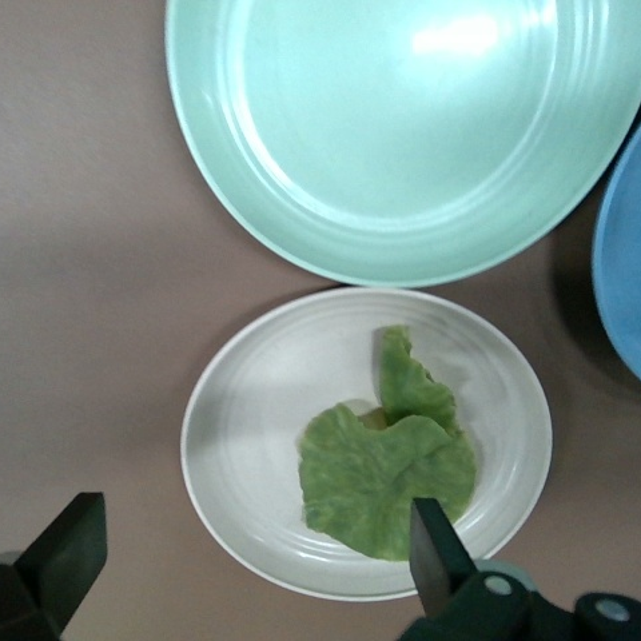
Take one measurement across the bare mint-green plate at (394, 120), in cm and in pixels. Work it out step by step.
Physical span ≈ 18.5 cm
Edge pixels: (186, 143), (620, 143)
Span in the image = 620 - 186 = 434 px
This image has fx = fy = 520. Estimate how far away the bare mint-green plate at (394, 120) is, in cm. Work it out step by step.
Depth = focal length * physical span / span in the image = 520 * 18.5 / 434 = 22.2 cm
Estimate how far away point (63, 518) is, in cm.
13.7
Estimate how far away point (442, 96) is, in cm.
23.3
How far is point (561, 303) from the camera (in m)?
0.27
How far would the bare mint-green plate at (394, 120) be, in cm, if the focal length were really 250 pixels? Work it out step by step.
Depth = focal length * physical span / span in the image = 250 * 18.5 / 434 = 10.7 cm
